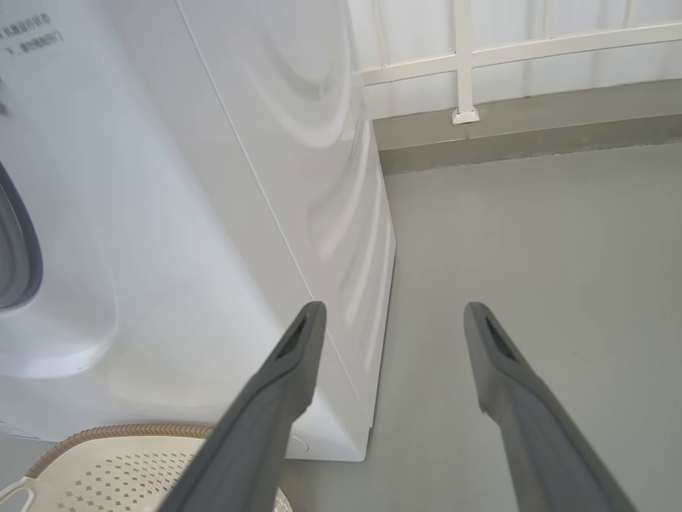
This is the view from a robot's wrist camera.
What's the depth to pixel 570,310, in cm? Maybe 49.1 centimetres.
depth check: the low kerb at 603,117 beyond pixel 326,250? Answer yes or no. yes
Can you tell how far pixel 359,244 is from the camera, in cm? The depth is 44.2 centimetres.
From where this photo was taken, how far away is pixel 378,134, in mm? About 997 millimetres from the camera.
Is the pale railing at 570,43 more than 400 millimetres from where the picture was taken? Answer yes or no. yes
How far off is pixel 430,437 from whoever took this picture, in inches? The depth is 16.6 inches.
